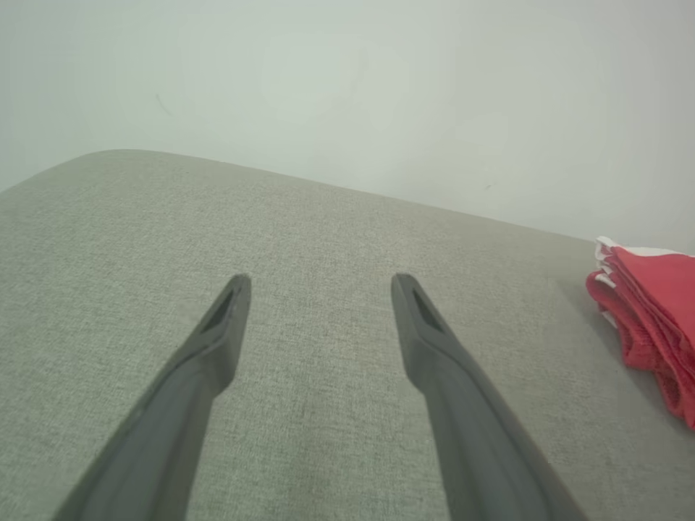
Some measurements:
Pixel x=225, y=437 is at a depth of 0.165 m.
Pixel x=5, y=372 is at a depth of 0.162 m.
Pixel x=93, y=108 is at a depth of 0.576 m.
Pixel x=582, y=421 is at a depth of 0.219 m.
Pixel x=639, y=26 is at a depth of 0.523 m.
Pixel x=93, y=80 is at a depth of 0.554 m.
